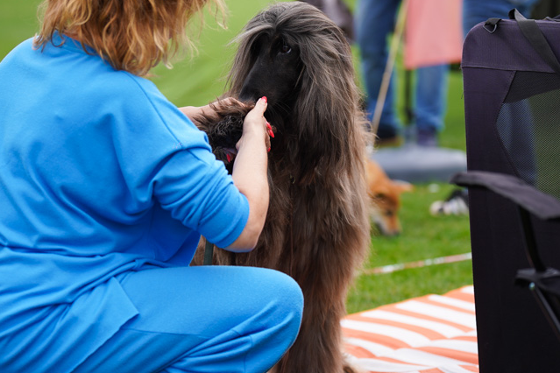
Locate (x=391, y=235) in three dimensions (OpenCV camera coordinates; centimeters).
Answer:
(70, 31, 513)

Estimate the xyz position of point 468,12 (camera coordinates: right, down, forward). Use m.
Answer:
(1.09, -1.01, 4.70)

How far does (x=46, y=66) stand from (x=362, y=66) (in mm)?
4936

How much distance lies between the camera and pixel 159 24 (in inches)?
72.7

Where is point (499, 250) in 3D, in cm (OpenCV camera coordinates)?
(61, 18, 225)

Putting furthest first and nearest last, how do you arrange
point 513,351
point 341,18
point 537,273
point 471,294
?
1. point 341,18
2. point 471,294
3. point 513,351
4. point 537,273

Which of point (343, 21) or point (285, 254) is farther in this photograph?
point (343, 21)

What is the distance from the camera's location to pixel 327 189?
246 cm

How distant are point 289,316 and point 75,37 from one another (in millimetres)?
833

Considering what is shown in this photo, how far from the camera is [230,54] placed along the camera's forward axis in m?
2.62

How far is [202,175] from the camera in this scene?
1760 millimetres

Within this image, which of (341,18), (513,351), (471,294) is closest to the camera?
(513,351)

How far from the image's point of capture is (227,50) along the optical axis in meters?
2.65

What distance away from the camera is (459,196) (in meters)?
5.61

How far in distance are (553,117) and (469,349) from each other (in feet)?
4.11

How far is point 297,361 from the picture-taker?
102 inches

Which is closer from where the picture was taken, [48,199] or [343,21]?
[48,199]

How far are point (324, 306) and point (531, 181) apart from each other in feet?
2.60

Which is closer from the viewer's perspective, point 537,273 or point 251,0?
point 537,273

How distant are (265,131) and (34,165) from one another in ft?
1.89

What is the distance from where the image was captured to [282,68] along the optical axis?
240cm

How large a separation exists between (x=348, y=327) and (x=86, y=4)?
2.03m

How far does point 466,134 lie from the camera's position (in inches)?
89.2
